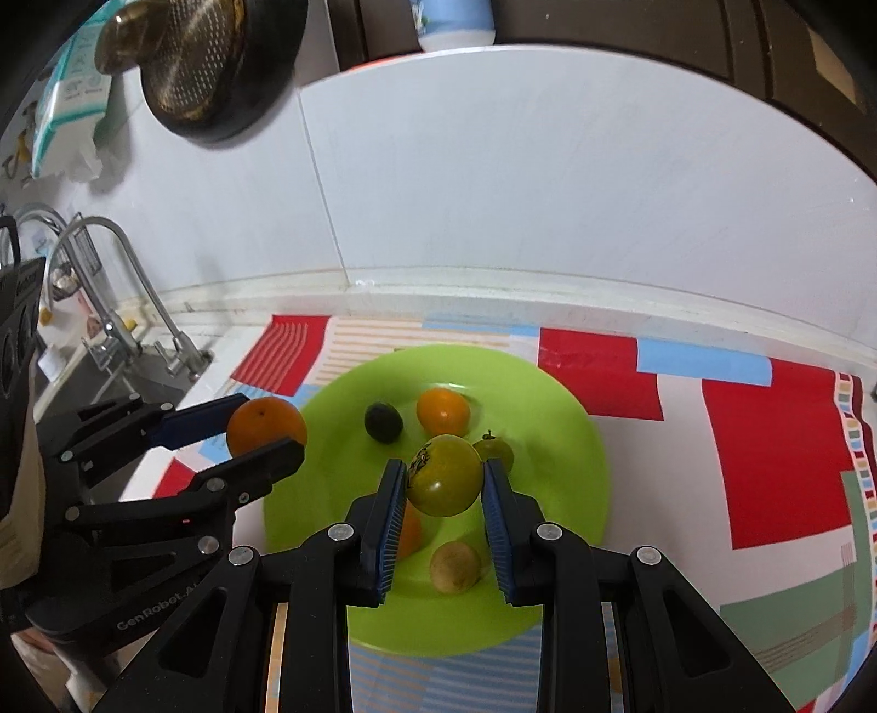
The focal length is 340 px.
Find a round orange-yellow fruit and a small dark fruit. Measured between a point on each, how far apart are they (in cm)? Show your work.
Round orange-yellow fruit: at (443, 411), depth ~ 21.1 cm
Small dark fruit: at (383, 422), depth ~ 21.9 cm
Offset in the image plane ~ 4.0 cm
Depth offset = 21.9 - 21.1 = 0.8 cm
Straight-line distance = sqrt(offset in the image plane**2 + depth offset**2) = sqrt(4.0**2 + 0.8**2) = 4.1 cm
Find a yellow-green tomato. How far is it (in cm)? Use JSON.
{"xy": [444, 482], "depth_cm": 10.2}
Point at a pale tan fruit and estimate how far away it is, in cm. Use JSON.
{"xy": [455, 566], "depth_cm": 14.5}
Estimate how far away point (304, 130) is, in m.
0.208
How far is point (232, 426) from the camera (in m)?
0.137
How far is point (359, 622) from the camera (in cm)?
13.7
